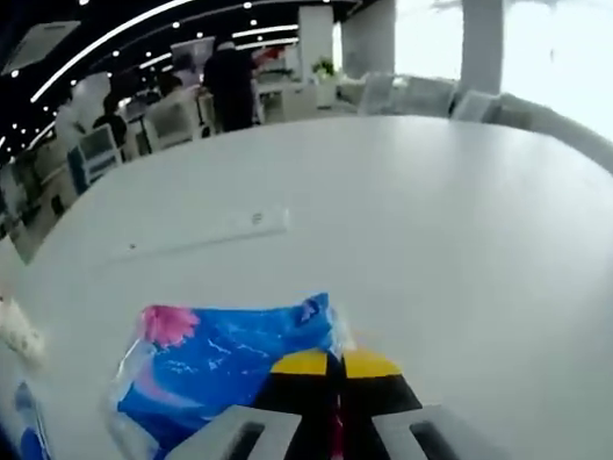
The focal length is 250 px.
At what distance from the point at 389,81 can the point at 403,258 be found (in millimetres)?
2338

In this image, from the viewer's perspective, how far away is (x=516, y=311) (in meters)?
0.154

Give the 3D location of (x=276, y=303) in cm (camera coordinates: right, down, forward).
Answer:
(-2.6, 6.3, 20.5)

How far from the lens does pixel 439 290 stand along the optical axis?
0.630 ft

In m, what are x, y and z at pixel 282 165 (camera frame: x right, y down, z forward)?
(-0.046, -0.121, 0.451)

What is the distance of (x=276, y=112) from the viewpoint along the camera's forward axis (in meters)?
2.682

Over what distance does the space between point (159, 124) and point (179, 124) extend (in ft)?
0.782

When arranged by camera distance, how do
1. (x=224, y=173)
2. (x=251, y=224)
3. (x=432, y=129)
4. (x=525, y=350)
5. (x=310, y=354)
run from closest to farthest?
1. (x=310, y=354)
2. (x=525, y=350)
3. (x=251, y=224)
4. (x=224, y=173)
5. (x=432, y=129)

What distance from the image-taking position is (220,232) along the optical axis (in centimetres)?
29.8

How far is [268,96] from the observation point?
8.531ft

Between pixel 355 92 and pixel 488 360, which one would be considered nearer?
pixel 488 360

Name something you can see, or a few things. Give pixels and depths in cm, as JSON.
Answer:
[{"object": "long white strip", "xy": [208, 230], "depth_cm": 30.6}, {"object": "white table", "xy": [458, 246], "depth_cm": 23.4}]

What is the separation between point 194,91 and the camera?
202.7 centimetres

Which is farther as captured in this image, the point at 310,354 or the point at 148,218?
the point at 148,218

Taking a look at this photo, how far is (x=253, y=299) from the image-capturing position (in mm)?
211

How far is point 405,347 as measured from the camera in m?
0.156

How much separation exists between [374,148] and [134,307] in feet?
1.672

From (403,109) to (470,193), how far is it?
1838mm
